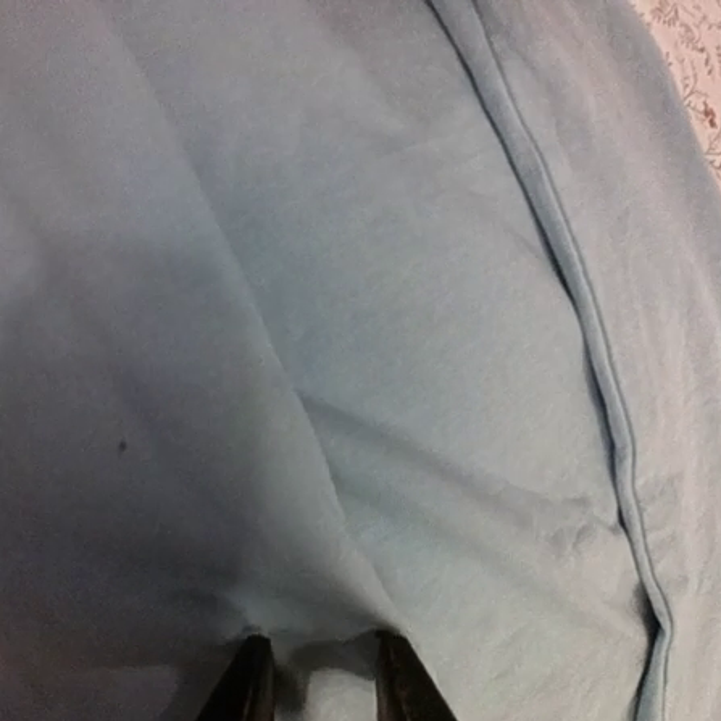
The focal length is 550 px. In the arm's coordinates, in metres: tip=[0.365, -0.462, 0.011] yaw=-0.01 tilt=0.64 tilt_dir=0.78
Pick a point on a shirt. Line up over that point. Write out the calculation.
Shirt: at (458, 323)
Spot straight below the gripper: (311, 644)
Error right in the image ≈ 0.036 m
Error up in the image ≈ 0.063 m
Image right, in the arm's axes = (cos(yaw), sin(yaw)) = (cos(-0.01), sin(-0.01)) = (1.000, -0.010)
Image up, in the arm's axes = (-sin(yaw), cos(yaw)) = (0.010, 1.000)
Move = error right × image right + error up × image up = 0.036 × (1.000, -0.010) + 0.063 × (0.010, 1.000) = (0.037, 0.063) m
Target = tip + move = (0.365, -0.462) + (0.037, 0.063) = (0.402, -0.399) m
Length of the move = √(0.037² + 0.063²) = 0.073 m
Lined up before moving (within 0.02 m)? 0.073 ≥ 0.02, so no
